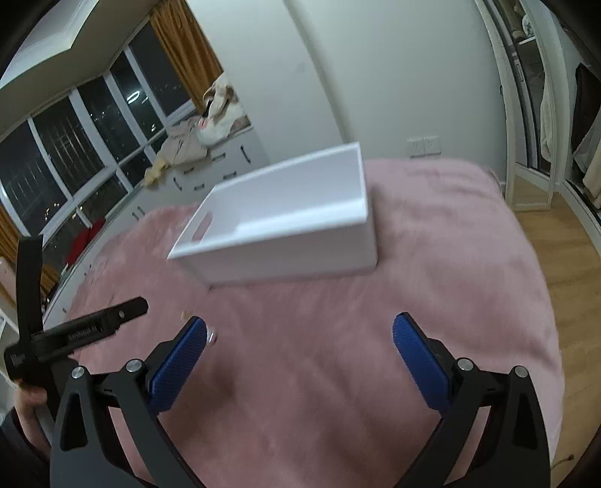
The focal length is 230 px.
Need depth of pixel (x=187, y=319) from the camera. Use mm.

About 350 mm from the camera.

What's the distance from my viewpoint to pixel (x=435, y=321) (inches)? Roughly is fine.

7 in from the camera.

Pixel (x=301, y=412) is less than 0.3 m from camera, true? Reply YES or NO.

YES

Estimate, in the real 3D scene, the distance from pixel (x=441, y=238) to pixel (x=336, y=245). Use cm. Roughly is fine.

roughly 13 cm

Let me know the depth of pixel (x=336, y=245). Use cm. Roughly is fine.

Depth: 25 cm.

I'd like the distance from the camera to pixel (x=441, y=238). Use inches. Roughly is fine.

It's about 10 in away.

